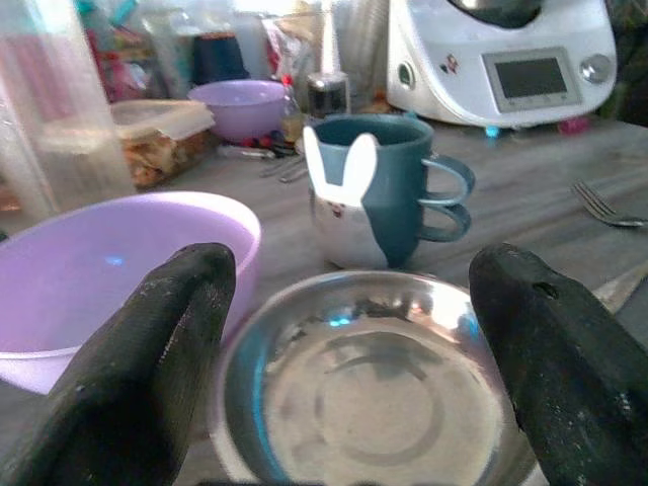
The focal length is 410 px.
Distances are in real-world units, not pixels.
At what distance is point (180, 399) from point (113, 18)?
673mm

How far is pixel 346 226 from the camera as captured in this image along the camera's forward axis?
251 millimetres

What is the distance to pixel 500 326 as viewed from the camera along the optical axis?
0.274 feet

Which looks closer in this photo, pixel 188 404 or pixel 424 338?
pixel 188 404

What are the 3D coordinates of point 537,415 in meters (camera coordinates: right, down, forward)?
(0.036, 0.030, 0.070)

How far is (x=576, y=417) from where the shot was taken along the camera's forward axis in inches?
2.38

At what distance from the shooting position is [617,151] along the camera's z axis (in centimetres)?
46.3

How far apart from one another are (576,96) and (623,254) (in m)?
0.34

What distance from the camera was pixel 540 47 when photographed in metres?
0.54

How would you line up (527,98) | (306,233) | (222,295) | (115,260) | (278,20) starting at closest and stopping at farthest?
(222,295)
(115,260)
(306,233)
(527,98)
(278,20)

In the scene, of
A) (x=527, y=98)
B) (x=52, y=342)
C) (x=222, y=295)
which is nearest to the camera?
(x=222, y=295)

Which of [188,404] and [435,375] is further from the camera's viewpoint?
[435,375]

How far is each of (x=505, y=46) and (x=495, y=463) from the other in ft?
1.76

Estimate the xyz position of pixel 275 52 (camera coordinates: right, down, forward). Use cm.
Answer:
(-8.5, -29.7, 64.2)

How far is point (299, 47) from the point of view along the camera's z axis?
0.63 metres

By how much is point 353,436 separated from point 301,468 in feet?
0.09

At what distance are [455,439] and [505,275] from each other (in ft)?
0.39

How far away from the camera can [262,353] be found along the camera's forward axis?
19.5 cm

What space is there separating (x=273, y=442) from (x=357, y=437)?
36mm

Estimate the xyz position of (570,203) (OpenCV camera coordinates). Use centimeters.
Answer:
(21.1, -3.2, 35.6)

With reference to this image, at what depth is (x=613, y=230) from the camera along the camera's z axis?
1.023 feet

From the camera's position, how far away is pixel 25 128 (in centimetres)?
28.5

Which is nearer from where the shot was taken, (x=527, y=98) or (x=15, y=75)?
(x=15, y=75)
